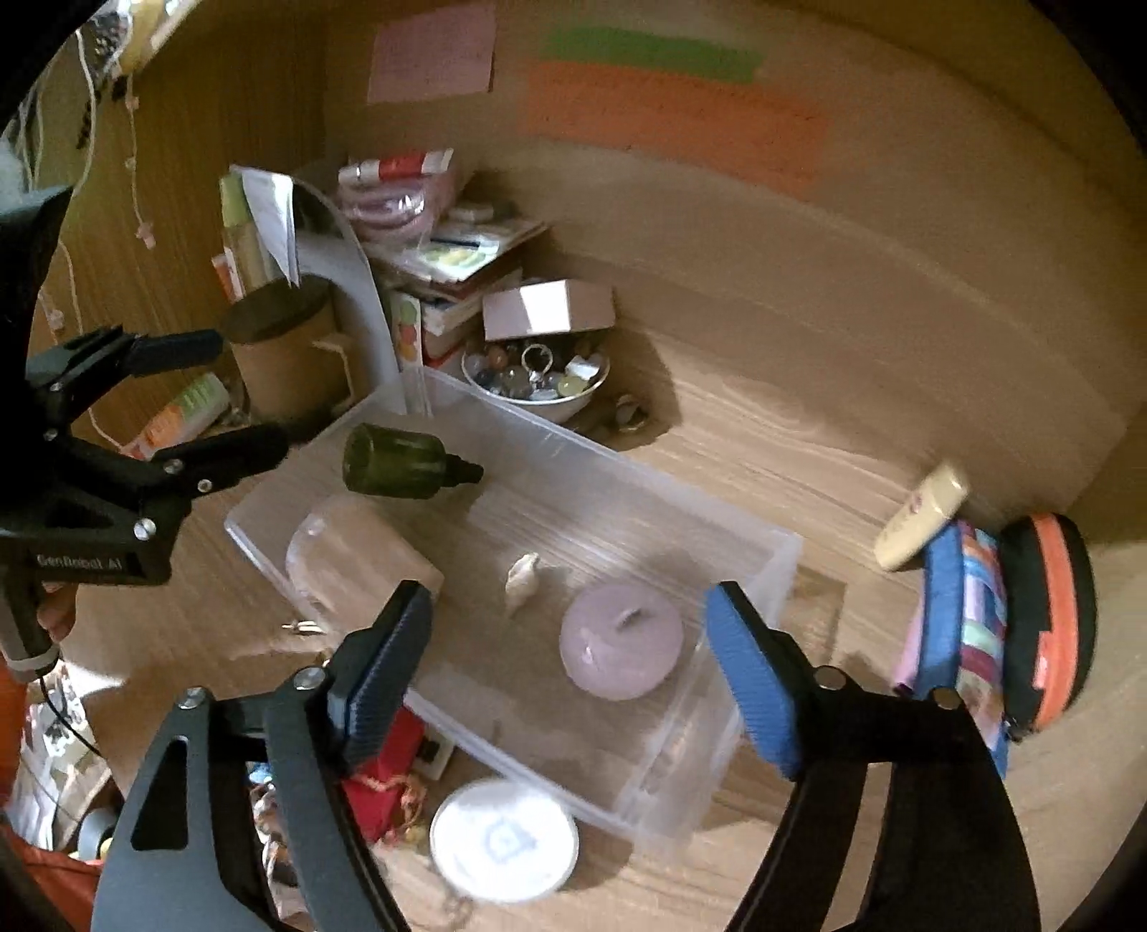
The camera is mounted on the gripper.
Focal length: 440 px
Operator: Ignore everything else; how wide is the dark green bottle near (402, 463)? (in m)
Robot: Somewhere near 0.040 m.
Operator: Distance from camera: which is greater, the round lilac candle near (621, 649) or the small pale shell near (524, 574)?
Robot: Farther: the small pale shell
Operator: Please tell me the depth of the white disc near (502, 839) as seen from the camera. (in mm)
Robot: That's 141 mm.
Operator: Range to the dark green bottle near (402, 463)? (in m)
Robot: Its depth is about 0.240 m.
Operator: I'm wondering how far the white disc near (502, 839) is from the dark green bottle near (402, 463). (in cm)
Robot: Roughly 20.2 cm in a straight line.
